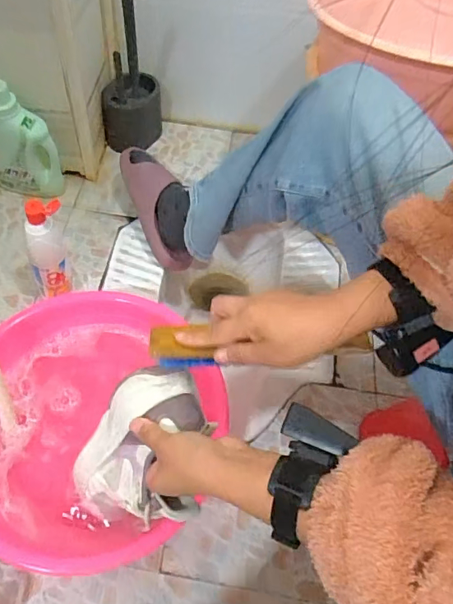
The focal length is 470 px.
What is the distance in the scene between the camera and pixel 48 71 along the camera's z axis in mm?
824

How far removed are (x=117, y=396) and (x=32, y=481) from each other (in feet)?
0.73

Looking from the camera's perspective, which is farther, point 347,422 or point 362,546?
point 347,422

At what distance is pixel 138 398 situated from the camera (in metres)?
0.48

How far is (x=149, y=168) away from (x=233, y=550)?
651 millimetres

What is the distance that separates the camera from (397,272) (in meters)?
0.40

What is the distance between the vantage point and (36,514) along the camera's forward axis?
583mm

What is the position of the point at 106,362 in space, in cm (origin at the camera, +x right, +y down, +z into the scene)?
(-18.7, 9.4, 72.0)

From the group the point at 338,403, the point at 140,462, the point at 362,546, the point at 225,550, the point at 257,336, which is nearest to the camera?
the point at 362,546

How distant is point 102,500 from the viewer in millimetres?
552

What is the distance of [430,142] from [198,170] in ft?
1.92

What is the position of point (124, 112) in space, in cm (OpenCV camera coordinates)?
(-22.8, -42.2, 101.3)

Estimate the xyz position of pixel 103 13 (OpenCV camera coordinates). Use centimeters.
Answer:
(-25.1, -58.8, 91.4)

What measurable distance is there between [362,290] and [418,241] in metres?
0.06

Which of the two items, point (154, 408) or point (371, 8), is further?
point (371, 8)

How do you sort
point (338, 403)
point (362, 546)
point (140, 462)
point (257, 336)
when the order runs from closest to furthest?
1. point (362, 546)
2. point (257, 336)
3. point (140, 462)
4. point (338, 403)

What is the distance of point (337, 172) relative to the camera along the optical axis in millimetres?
565

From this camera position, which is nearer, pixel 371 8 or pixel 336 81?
pixel 336 81

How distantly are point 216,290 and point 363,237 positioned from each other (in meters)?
0.59

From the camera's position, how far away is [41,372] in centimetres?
68.9

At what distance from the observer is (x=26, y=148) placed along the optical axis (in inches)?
32.48

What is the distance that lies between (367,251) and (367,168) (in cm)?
9.9

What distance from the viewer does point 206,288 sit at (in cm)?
110.0
